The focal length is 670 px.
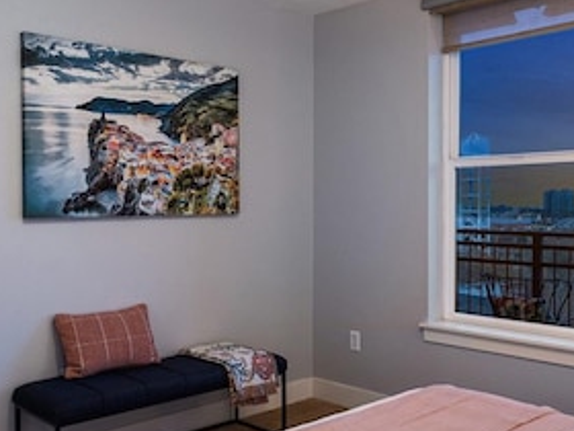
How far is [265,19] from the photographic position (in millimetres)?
4179

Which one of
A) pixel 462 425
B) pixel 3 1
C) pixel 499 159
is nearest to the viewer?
pixel 462 425

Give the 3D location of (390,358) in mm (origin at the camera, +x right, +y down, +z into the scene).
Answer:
(630, 861, 3986)

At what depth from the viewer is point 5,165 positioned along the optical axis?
10.2 ft

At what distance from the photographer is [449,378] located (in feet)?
12.0

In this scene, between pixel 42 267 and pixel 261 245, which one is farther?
pixel 261 245

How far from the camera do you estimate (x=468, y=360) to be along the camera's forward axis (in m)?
3.58

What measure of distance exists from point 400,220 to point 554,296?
0.96 metres

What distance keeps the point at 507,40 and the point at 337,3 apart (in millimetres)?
1149

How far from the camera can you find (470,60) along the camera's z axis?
12.4 ft

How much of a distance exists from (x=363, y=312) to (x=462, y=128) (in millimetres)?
1278

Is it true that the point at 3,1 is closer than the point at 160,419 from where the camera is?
Yes

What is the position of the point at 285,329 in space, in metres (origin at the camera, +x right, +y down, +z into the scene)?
(0.00, 0.74, 4.32)

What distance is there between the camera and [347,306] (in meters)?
4.25

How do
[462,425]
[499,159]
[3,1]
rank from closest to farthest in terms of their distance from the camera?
[462,425], [3,1], [499,159]

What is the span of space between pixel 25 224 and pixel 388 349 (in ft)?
7.06

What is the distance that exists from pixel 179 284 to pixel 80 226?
676 millimetres

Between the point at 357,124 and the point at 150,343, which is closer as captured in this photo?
the point at 150,343

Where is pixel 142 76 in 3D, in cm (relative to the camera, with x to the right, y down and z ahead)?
(-75, -73, 355)

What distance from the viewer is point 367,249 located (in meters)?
4.11

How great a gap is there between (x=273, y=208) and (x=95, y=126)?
1.29 m

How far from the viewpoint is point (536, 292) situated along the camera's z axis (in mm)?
3562

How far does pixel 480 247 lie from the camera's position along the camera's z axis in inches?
149
